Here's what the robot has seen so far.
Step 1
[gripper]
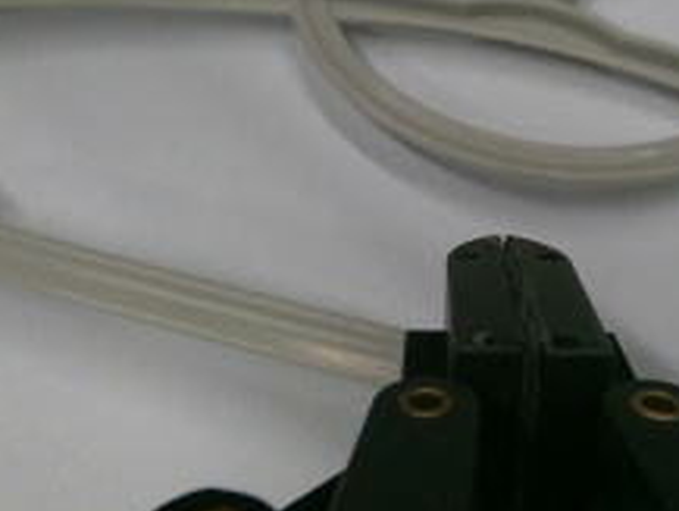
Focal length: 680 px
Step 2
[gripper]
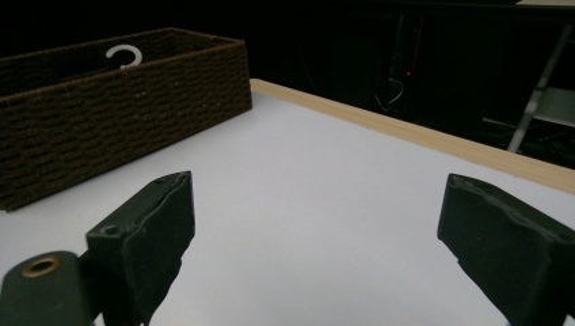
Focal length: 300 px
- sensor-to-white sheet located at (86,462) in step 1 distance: 13.9 centimetres
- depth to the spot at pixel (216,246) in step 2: 29.1 centimetres
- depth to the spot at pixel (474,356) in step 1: 7.3 centimetres
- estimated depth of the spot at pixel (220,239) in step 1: 15.8 centimetres
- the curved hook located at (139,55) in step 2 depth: 56.9 centimetres
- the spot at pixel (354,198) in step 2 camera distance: 33.8 centimetres
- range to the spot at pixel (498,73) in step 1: 16.9 centimetres
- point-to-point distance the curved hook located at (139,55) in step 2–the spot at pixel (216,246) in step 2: 45.8 centimetres
